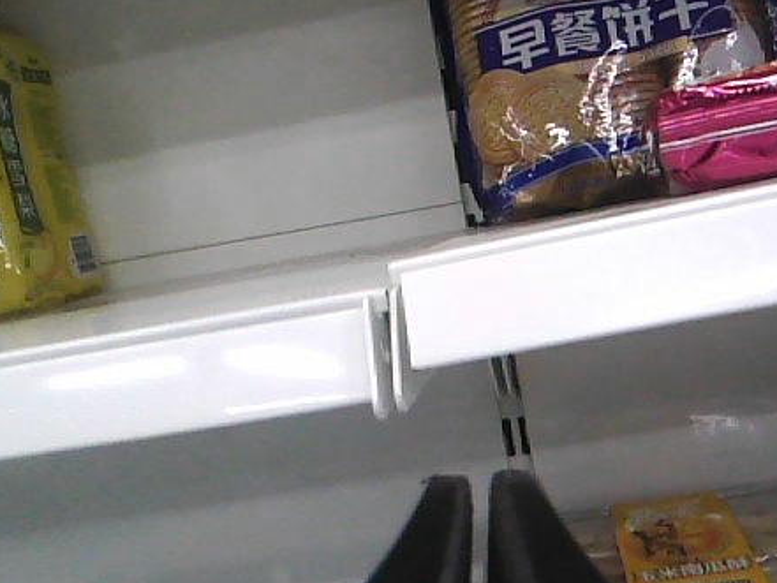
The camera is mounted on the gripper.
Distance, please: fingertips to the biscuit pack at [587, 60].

approx. 40.9cm

